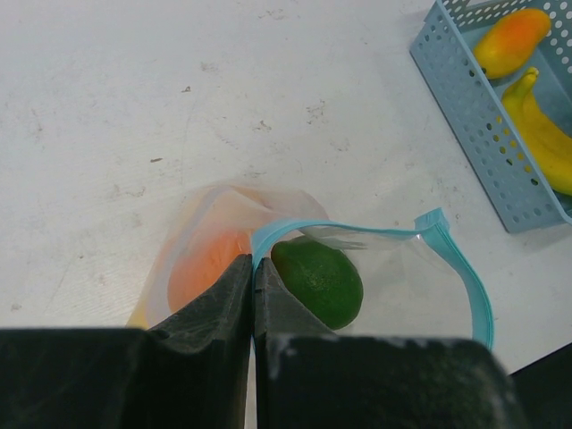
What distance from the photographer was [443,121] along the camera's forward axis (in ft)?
1.618

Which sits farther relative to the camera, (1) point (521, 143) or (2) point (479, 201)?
(2) point (479, 201)

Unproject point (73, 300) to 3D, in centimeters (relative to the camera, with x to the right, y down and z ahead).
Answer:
(-20.2, 8.2, 35.6)

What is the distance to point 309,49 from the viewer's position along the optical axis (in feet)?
1.588

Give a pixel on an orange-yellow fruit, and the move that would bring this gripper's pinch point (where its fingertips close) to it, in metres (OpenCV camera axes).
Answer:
(513, 40), offset (0.286, -0.229, 0.329)

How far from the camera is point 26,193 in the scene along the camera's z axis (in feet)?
1.225

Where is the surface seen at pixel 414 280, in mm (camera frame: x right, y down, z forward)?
(140, 72, 428)

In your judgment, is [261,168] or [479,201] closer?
[261,168]

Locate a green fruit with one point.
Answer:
(321, 281)

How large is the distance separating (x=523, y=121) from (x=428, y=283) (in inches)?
8.85

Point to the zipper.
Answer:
[464, 277]

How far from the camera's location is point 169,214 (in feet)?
1.298

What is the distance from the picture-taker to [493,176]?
1.482 ft

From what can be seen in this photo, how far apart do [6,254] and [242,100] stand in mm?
291

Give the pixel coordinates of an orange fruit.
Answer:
(200, 264)

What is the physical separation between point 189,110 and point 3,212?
216 mm

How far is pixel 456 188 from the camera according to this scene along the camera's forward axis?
47.0 centimetres

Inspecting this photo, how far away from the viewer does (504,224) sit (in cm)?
46.9

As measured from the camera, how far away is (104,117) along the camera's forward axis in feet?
1.345

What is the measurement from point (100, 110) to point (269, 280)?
38.0cm

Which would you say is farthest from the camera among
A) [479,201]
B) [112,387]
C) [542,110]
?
[542,110]
